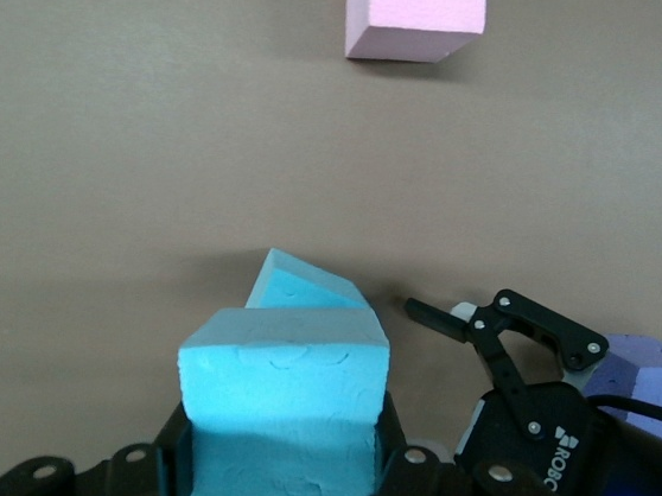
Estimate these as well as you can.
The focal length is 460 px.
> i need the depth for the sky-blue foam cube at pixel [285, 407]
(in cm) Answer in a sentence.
The distance from the camera to the sky-blue foam cube at pixel [285, 407] is 14.8 cm.
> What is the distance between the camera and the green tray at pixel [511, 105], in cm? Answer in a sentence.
No green tray in view, so I can't say.
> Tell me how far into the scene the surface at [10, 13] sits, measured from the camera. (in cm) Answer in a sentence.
Judging by eye, the surface at [10, 13] is 24.8 cm from the camera.
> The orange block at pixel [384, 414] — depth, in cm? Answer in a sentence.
No orange block in view, so I can't say.
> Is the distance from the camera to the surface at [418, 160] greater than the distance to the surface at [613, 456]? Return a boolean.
true
